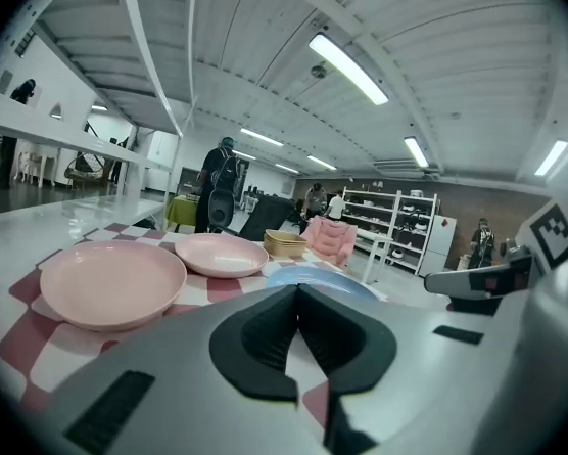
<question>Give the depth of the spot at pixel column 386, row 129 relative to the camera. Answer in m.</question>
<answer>2.3m</answer>
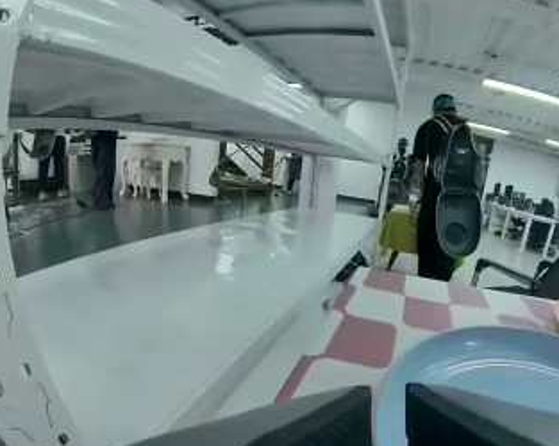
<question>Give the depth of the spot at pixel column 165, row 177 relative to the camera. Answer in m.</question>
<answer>3.5m</answer>
